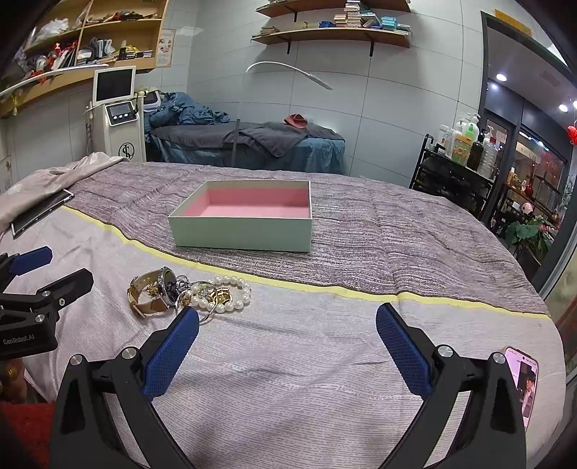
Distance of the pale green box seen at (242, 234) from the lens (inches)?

about 10.9 inches

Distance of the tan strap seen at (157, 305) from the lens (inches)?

about 7.3 inches

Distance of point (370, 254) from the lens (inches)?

about 11.1 inches

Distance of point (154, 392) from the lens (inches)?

about 2.2 inches

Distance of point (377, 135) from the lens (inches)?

about 47.8 inches

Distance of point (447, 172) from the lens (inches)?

about 26.5 inches

